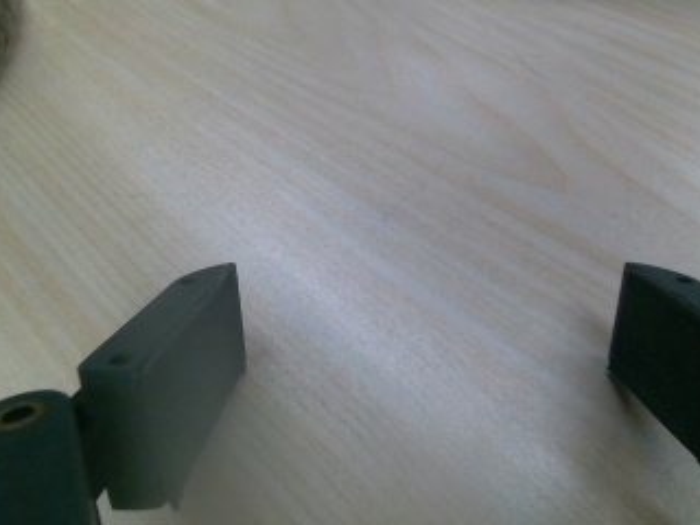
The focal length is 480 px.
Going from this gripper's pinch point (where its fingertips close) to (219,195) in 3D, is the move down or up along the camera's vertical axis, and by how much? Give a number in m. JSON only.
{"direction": "up", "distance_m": 0.026}

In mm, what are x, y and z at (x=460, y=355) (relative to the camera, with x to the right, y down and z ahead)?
(24, 20, 102)

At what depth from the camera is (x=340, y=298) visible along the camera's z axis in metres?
0.11

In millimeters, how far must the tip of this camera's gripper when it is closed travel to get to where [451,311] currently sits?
8

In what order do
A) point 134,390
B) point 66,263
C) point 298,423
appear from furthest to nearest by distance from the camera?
point 66,263
point 298,423
point 134,390

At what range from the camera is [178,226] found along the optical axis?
0.12 metres

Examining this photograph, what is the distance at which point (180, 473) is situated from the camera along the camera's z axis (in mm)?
72

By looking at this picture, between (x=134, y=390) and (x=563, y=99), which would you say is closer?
(x=134, y=390)

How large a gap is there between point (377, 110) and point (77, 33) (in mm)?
106

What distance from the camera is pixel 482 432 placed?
94 millimetres

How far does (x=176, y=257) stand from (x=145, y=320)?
0.05 m

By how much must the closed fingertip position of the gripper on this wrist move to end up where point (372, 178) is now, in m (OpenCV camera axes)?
(-0.011, -0.031, 0.016)

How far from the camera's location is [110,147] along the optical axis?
0.14m

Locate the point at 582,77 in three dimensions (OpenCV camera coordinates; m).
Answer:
(0.072, -0.057, 0.141)

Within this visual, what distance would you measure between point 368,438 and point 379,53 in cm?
11.7

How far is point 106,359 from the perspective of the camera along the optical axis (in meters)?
0.06

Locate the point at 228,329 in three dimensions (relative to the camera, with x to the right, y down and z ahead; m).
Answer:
(-0.021, 0.012, 0.086)

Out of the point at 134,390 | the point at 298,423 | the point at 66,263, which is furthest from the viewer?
the point at 66,263

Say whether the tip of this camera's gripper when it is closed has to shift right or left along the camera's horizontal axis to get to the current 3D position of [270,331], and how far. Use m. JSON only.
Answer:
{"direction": "left", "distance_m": 0.035}

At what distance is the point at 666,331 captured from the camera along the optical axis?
2.88 inches

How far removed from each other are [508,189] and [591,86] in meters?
0.05

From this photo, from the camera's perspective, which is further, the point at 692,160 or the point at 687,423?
the point at 692,160

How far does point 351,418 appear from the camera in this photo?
0.319 ft

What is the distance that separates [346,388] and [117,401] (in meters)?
0.05

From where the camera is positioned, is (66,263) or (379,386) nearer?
(379,386)

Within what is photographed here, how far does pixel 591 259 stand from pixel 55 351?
0.412ft

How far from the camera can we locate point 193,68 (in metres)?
0.15
